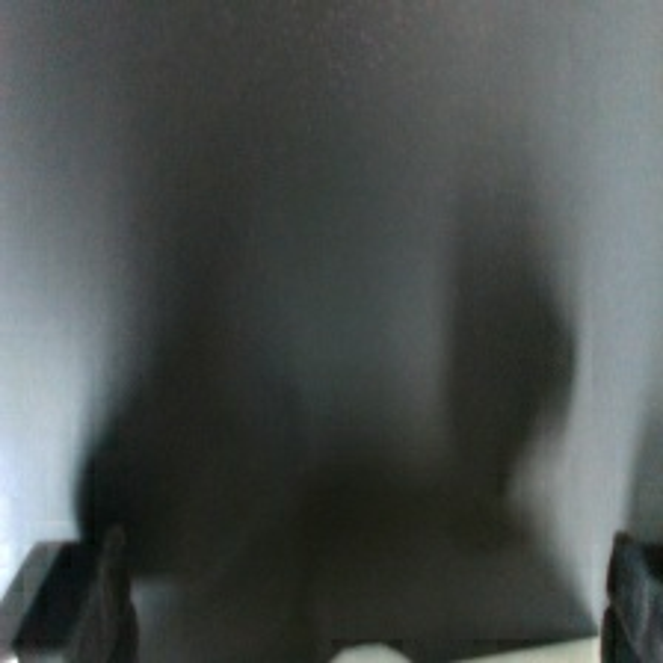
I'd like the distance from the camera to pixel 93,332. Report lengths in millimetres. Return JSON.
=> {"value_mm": 77}
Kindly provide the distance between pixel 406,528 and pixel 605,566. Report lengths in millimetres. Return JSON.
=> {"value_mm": 47}
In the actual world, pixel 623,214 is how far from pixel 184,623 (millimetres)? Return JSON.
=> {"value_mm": 93}
